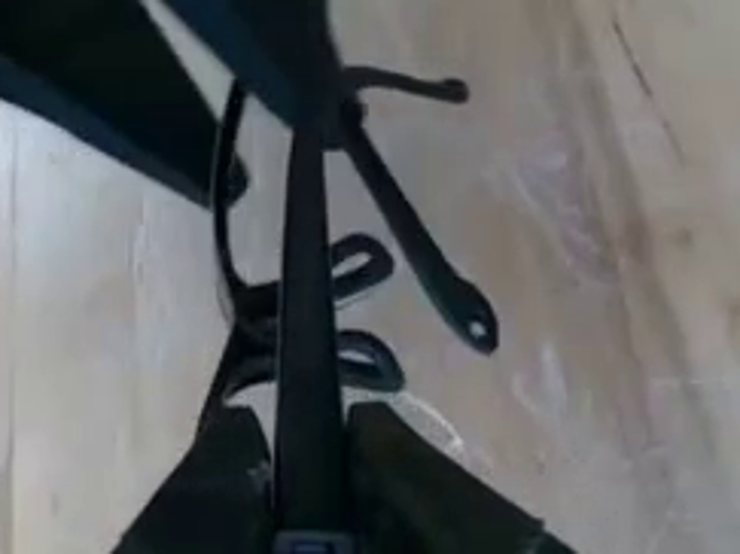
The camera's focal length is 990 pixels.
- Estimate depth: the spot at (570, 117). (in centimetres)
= 21.6
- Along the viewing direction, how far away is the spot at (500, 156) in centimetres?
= 22.1
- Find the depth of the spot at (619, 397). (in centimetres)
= 19.0
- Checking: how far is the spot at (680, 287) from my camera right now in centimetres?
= 19.3
